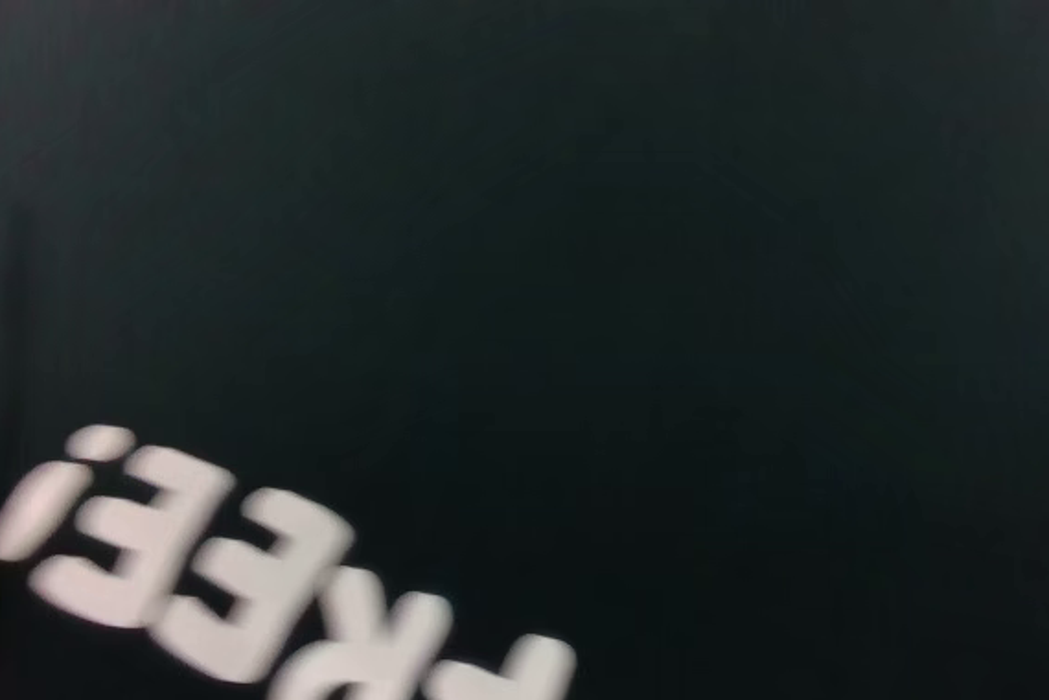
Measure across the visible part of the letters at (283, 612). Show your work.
Real size ≈ 5.1 cm
Edges: (243, 683), (338, 516)
Size in pixels = √((338 - 243)² + (683 - 516)²) = 192 px
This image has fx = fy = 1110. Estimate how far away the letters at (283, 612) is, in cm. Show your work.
Distance from the camera = focal length · real size / size in pixels = 1110 · 5.1 / 192 = 29.5 cm
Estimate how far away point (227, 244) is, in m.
0.377
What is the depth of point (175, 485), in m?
0.330
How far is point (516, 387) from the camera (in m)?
0.334
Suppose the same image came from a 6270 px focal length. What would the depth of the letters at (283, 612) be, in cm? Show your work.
Distance from the camera = focal length · real size / size in pixels = 6270 · 5.1 / 192 = 166.5 cm
